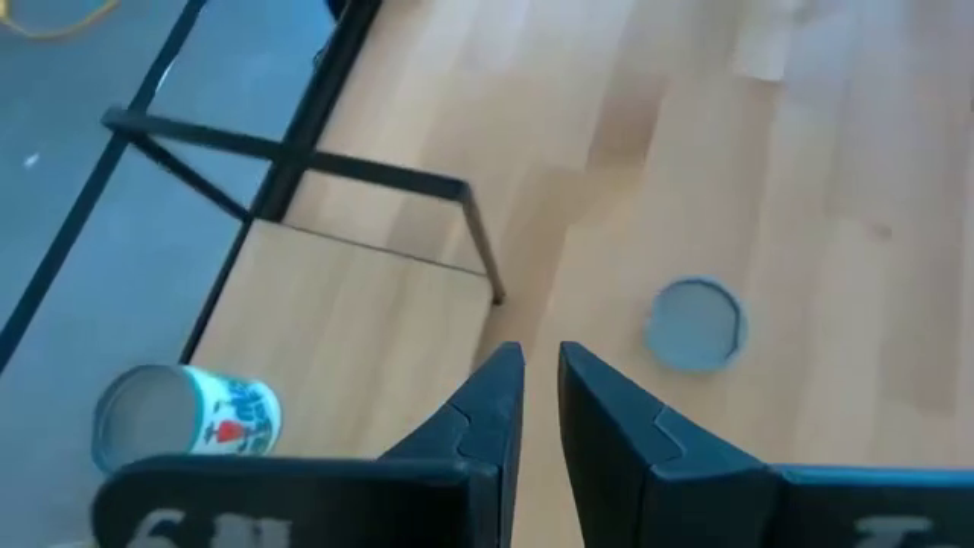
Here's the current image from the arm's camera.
[request] How far must the fingertips go to be at the can near (x=174, y=408) in meters? Number only.
[reply] 0.241
